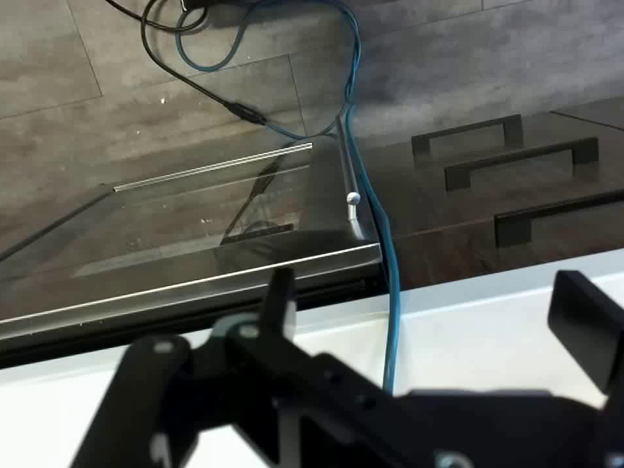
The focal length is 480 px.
the floor near [30, 149] camera depth:
125 centimetres
the spot at pixel [282, 112] camera depth:
119 centimetres
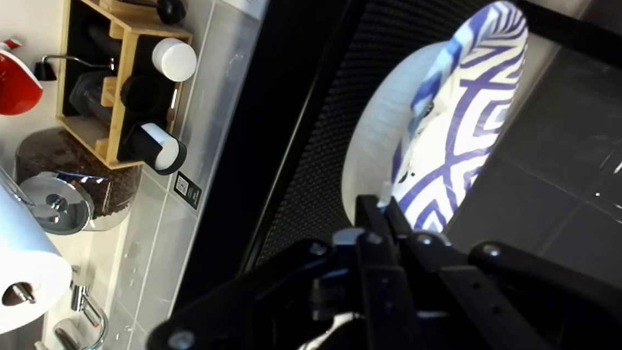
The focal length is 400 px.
the spot at pixel [606, 275] camera depth:
45 centimetres
the spot at pixel [321, 178] camera depth:
30 centimetres
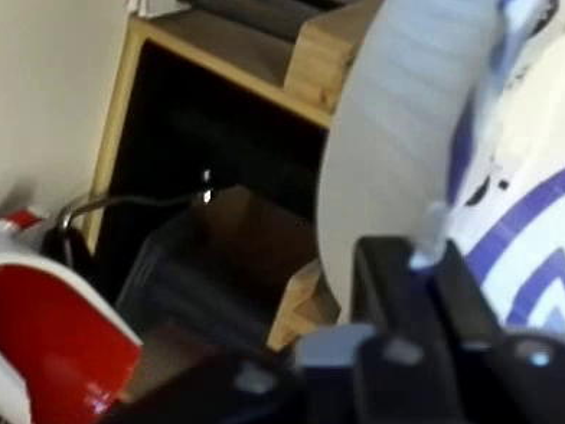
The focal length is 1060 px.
the spot at pixel [436, 224] camera depth:
16 centimetres
the spot at pixel [248, 302] camera depth:
67 centimetres
